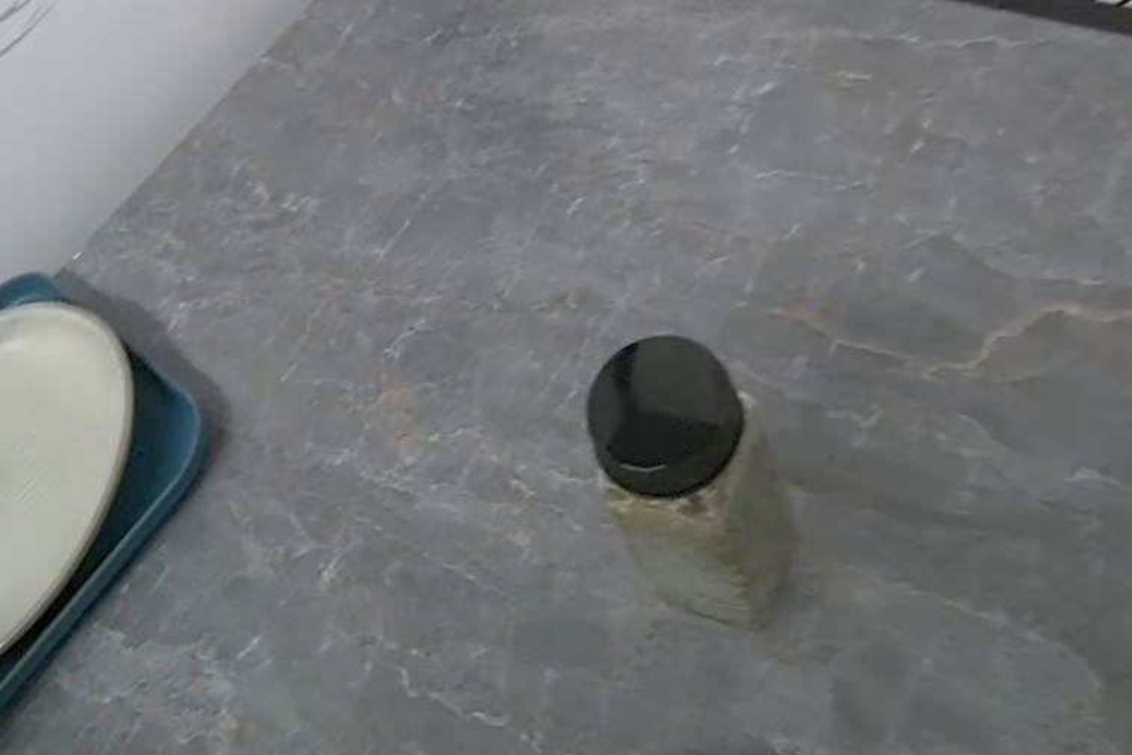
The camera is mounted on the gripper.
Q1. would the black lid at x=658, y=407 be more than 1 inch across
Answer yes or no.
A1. Yes

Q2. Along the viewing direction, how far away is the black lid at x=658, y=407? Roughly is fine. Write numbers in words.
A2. Eleven inches

